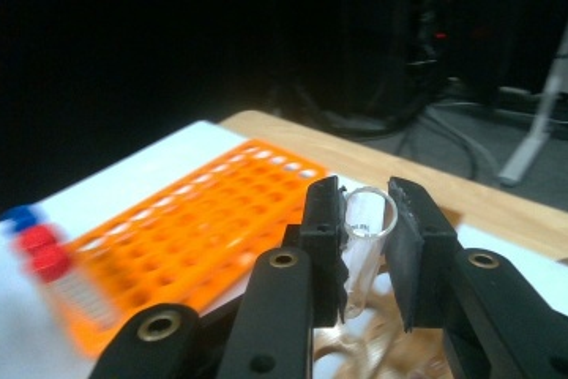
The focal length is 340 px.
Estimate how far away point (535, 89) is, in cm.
187.1
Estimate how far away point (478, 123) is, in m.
1.730
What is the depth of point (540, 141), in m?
1.504
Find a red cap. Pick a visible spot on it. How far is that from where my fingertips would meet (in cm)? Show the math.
Where the fingertips would meet: at (356, 209), depth ~ 11.2 cm
Red cap: at (52, 264), depth ~ 18.2 cm
Ahead = object depth - fingertip depth = 18.2 - 11.2 = 7.0 cm
Right of the fingertips ~ -15.7 cm
Down from the fingertips ~ 3.4 cm
Straight-line distance = sqrt(ahead**2 + right**2 + down**2) = sqrt(7.0**2 + (-15.7)**2 + 3.4**2) = 17.5 cm
